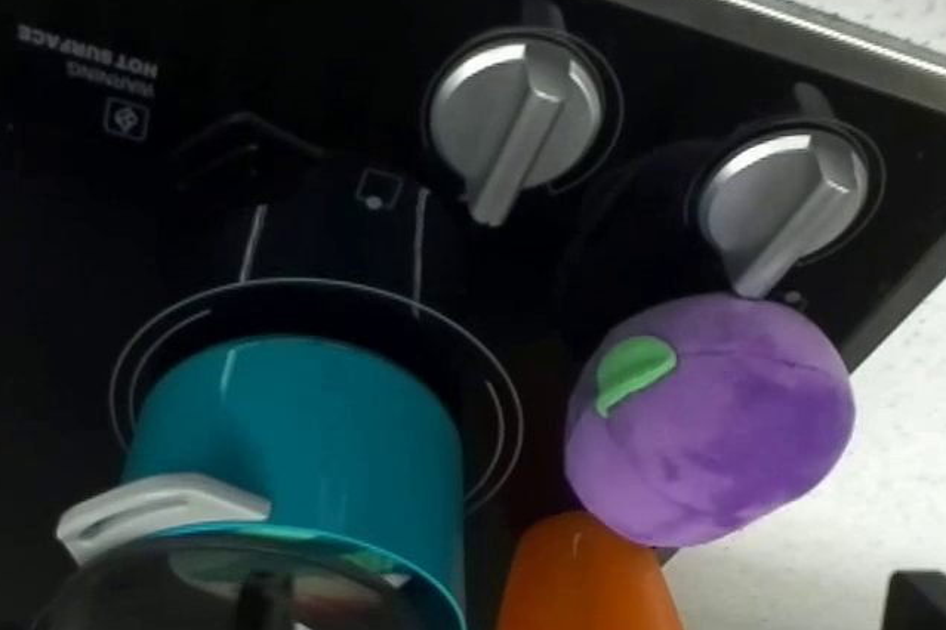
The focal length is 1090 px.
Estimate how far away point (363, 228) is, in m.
0.302
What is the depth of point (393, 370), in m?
0.329
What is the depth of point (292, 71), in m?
0.266
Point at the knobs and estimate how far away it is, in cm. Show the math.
Location: (515, 113)
Edge pixels: (444, 166), (591, 56)
Size in pixels = sqrt((591 - 444)^2 + (166 - 56)^2) = 184 px
Real size: about 4.4 cm
Depth = focal length * real size / size in pixels = 1090 * 4.4 / 184 = 26.1 cm
